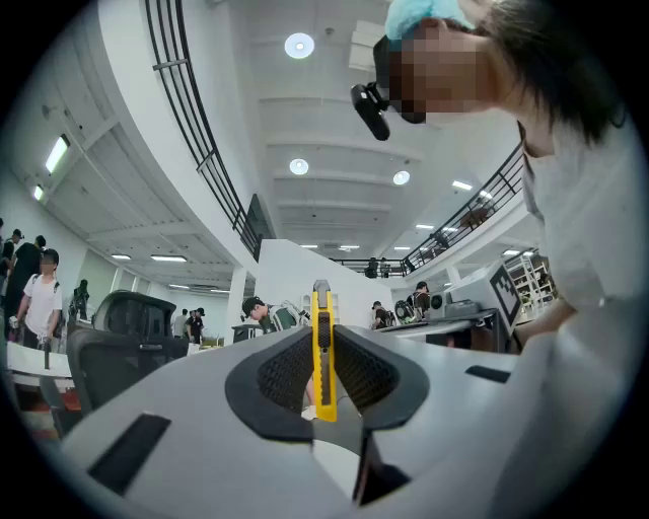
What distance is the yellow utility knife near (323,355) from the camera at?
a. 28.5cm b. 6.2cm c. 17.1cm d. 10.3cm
d. 10.3cm
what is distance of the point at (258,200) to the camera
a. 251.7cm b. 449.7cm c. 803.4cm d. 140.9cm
b. 449.7cm
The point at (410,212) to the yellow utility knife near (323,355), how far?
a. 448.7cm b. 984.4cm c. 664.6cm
c. 664.6cm
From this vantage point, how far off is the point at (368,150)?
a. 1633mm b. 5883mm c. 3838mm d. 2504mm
c. 3838mm
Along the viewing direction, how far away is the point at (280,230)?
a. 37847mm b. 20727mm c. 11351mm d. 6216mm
d. 6216mm
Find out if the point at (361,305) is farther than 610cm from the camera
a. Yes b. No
b. No
